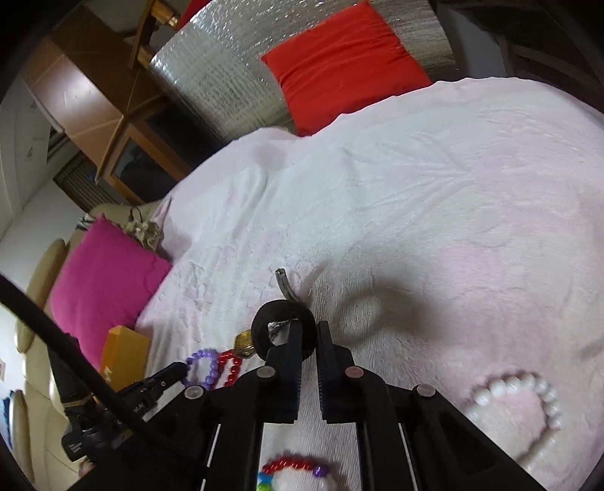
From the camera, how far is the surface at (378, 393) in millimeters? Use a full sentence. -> The surface at (378, 393) lies at roughly 65 millimetres from the camera.
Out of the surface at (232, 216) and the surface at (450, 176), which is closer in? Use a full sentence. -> In this photo, of the surface at (232, 216) and the surface at (450, 176), the one closer to the camera is the surface at (450, 176).
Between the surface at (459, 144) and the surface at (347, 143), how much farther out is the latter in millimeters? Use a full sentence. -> Along the optical axis, the surface at (347, 143) lies beyond the surface at (459, 144) by 135 millimetres.
